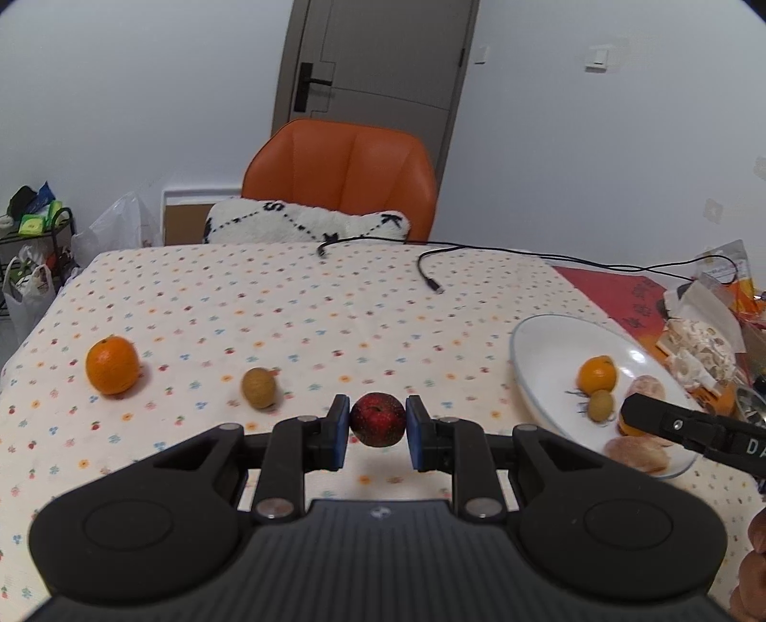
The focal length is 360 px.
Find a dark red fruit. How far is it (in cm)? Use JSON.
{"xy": [378, 419], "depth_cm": 13.7}
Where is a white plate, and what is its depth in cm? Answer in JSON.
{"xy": [549, 346], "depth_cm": 31.7}
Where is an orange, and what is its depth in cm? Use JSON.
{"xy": [113, 368], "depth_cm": 18.8}
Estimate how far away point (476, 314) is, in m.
0.380
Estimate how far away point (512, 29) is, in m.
1.078
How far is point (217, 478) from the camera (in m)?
0.069
